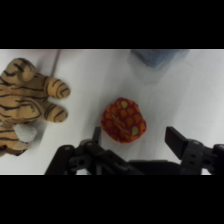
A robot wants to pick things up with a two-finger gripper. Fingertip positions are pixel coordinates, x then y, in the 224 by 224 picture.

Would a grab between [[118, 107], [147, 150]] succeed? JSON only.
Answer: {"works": false, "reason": "finger_hits_object"}

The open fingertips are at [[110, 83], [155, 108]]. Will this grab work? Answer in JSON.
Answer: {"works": false, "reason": "slips"}

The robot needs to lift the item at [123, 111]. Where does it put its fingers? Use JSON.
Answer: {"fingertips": [[110, 143], [140, 100]]}

